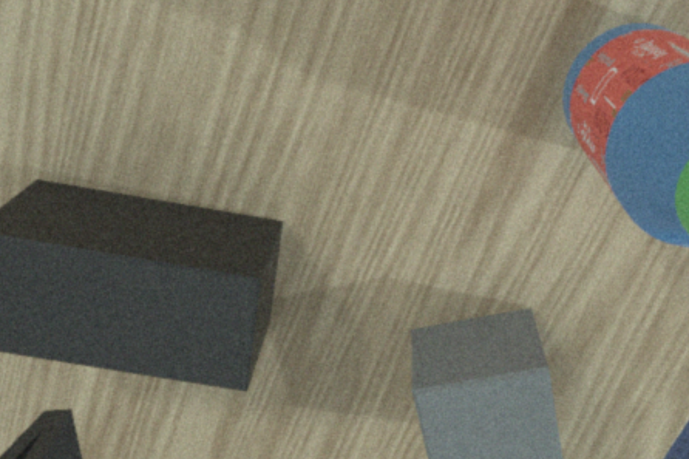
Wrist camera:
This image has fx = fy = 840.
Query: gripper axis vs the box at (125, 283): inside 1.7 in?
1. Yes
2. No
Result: 2.
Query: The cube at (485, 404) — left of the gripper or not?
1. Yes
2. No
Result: 2.
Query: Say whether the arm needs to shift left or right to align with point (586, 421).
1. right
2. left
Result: 1.
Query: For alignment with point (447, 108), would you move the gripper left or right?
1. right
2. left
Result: 1.
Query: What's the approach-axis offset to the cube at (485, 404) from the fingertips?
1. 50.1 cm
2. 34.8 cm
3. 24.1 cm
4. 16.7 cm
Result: 4.
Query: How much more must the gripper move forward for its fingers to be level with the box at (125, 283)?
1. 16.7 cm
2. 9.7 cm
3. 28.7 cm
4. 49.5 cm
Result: 1.
